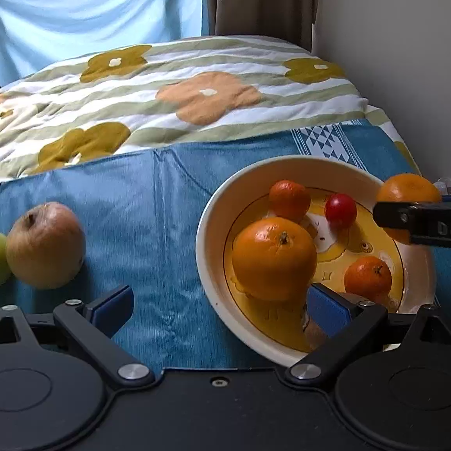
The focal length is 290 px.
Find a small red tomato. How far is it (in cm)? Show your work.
Position in the image: (341, 210)
Edges: (340, 193), (340, 229)
Apparent size = 229 - 193 = 36 px
Physical size: about 3.2 cm
Depth = focal length * physical size / apparent size = 290 * 3.2 / 36 = 25.8 cm
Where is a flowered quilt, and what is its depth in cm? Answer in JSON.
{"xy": [206, 88], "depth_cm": 79.4}
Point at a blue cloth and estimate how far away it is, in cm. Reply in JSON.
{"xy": [28, 16], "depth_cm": 96.0}
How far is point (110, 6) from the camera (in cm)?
108.4
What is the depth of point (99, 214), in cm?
28.0
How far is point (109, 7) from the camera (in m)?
1.088
